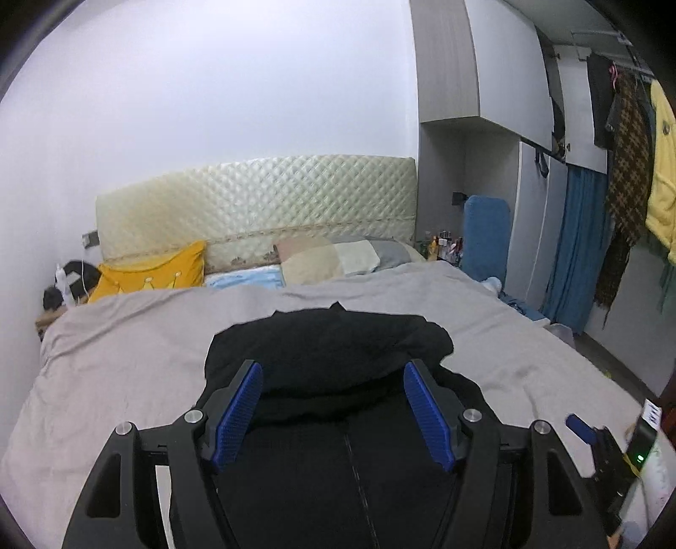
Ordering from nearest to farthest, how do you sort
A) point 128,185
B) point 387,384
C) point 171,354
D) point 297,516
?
1. point 297,516
2. point 387,384
3. point 171,354
4. point 128,185

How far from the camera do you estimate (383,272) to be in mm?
1009

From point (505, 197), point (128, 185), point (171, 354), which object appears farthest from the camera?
point (505, 197)

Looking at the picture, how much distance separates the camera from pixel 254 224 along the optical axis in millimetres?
1141

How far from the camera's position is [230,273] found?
111.6 centimetres

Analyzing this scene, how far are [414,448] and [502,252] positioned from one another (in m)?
1.16

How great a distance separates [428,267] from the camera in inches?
40.56

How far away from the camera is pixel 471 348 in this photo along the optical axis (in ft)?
2.03

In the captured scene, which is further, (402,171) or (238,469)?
(402,171)

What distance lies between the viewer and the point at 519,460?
2.32 inches

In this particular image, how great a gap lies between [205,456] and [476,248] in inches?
48.55

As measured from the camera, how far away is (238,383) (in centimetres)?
9.6

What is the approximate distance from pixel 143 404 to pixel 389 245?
42.81 inches

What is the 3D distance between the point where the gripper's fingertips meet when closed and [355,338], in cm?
30.1

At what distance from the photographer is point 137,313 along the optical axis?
0.74 meters

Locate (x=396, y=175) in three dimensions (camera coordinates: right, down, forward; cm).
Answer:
(32.9, -61.9, 121.6)

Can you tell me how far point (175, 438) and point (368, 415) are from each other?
1.258 ft

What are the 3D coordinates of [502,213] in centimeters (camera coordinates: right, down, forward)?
(82.4, -39.5, 102.4)

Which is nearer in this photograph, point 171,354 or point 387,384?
point 387,384

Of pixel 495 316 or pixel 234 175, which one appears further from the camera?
pixel 234 175

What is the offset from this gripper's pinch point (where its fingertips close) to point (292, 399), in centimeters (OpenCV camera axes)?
(-6.2, 12.5, 23.8)

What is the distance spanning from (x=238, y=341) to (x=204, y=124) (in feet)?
3.63

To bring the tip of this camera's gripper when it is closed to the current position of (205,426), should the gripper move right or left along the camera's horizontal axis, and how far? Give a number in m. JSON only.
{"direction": "left", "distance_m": 0.043}

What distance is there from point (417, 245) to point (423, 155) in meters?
0.53

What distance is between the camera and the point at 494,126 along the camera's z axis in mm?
845

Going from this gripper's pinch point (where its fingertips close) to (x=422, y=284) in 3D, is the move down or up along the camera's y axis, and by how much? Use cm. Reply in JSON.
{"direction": "up", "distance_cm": 7.1}

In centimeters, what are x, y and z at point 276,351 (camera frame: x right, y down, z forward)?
(-8.9, 9.0, 39.3)
